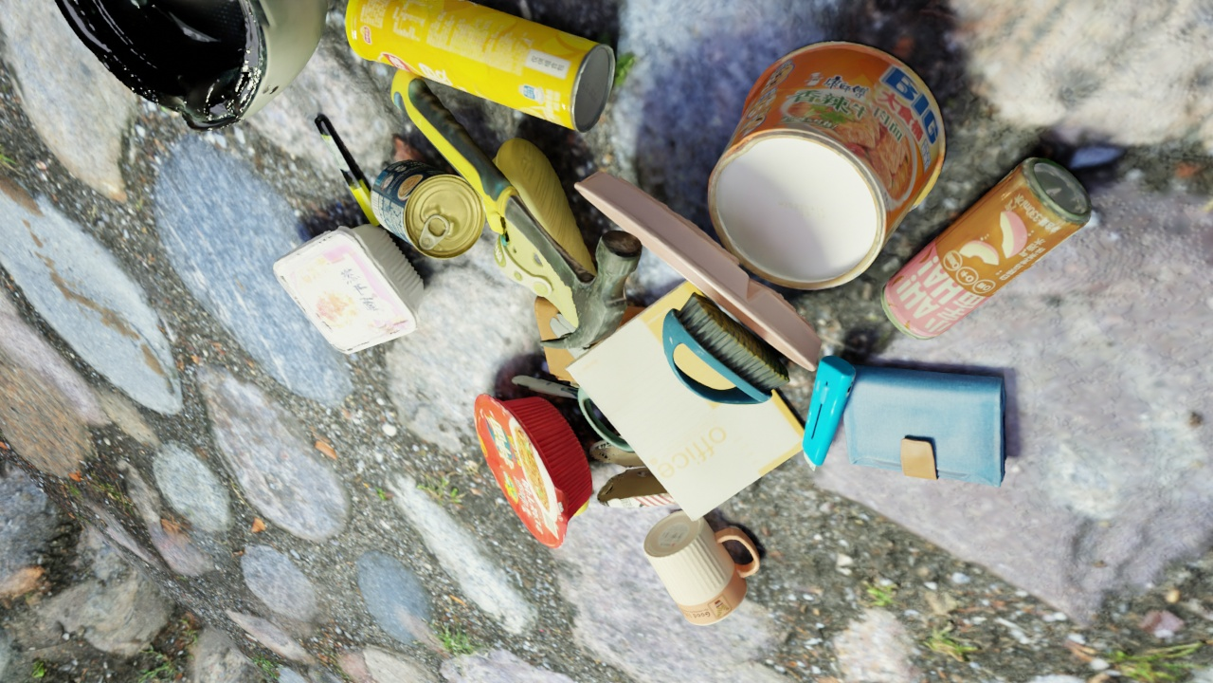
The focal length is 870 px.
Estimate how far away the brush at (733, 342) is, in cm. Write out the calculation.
Edges: (664, 317), (769, 398)
Physical size across the line of sight ≈ 11.6 cm
Size in the image = √((769 - 664)² + (398 - 317)²) = 133 px
Depth = focal length · physical size / size in the image = 870 · 11.6 / 133 = 75.9 cm
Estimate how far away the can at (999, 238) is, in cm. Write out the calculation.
Edges: (888, 318), (1074, 175)
Physical size across the line of sight ≈ 16.5 cm
Size in the image = √((1074 - 888)² + (318 - 175)²) = 235 px
Depth = focal length · physical size / size in the image = 870 · 16.5 / 235 = 61.1 cm
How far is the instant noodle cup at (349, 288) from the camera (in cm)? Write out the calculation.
Edges: (317, 235), (395, 338)
Physical size across the line of sight ≈ 14.5 cm
Size in the image = √((395 - 317)² + (338 - 235)²) = 129 px
Depth = focal length · physical size / size in the image = 870 · 14.5 / 129 = 97.8 cm
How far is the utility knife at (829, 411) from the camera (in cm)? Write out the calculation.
Edges: (841, 358), (807, 460)
Physical size across the line of sight ≈ 9.7 cm
Size in the image = √((841 - 807)² + (460 - 358)²) = 108 px
Depth = focal length · physical size / size in the image = 870 · 9.7 / 108 = 78.1 cm
